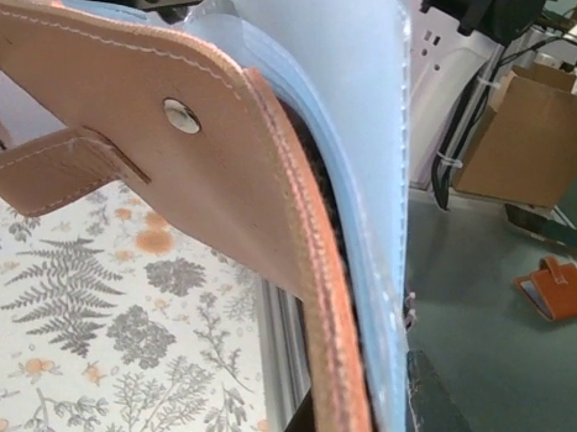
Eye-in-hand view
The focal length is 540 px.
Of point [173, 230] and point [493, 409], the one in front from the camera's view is point [493, 409].
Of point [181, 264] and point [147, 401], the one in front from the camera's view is point [147, 401].
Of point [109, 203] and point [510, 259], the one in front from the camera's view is point [109, 203].
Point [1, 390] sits 0.455 metres from the camera.
